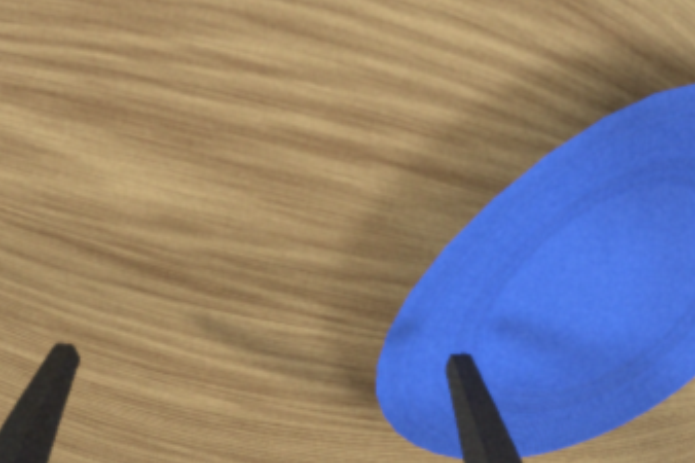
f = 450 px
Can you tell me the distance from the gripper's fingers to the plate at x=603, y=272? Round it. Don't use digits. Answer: twelve centimetres
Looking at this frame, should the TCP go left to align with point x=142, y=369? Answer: yes
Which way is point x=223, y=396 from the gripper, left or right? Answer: left
